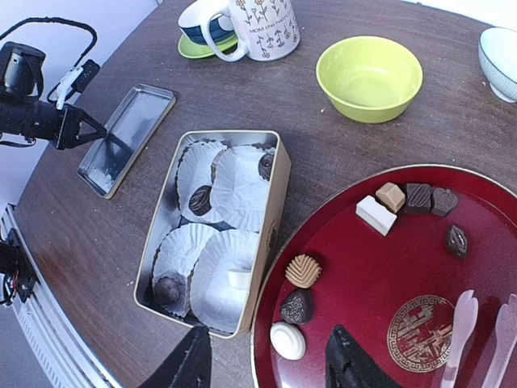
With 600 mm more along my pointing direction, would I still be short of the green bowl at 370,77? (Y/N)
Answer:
N
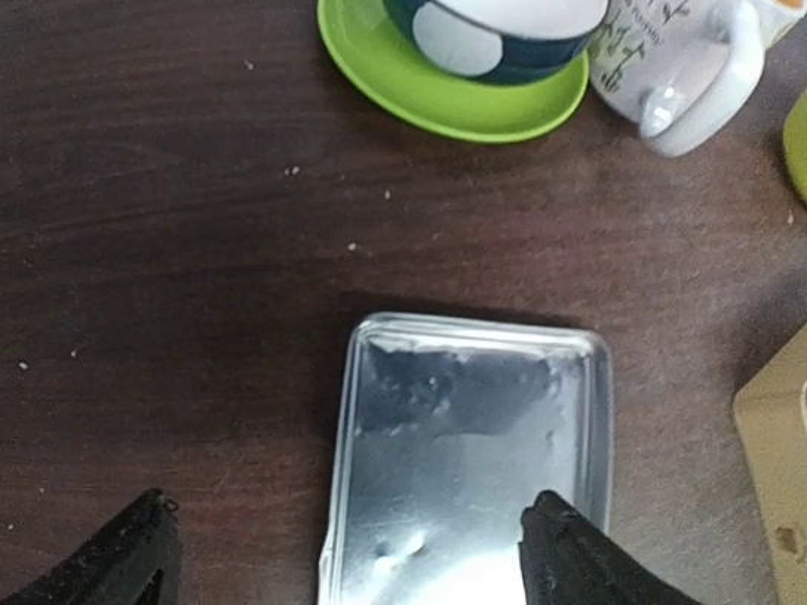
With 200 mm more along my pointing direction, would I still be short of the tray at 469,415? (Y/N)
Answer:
N
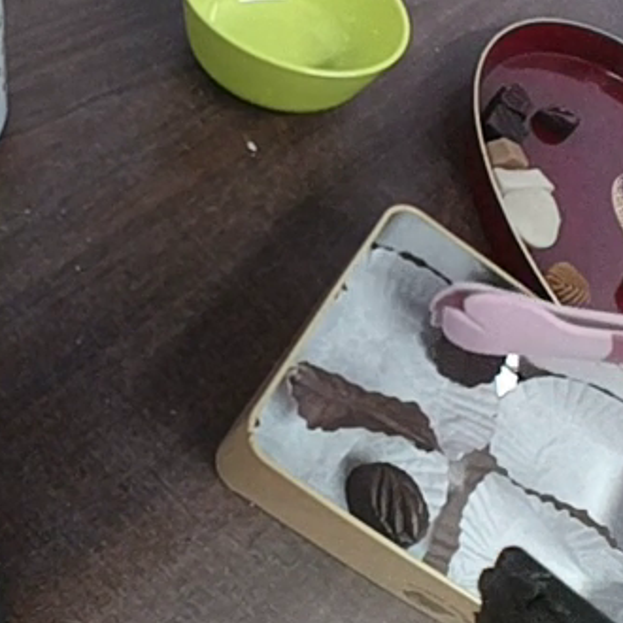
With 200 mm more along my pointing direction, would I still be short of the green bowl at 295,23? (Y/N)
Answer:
Y
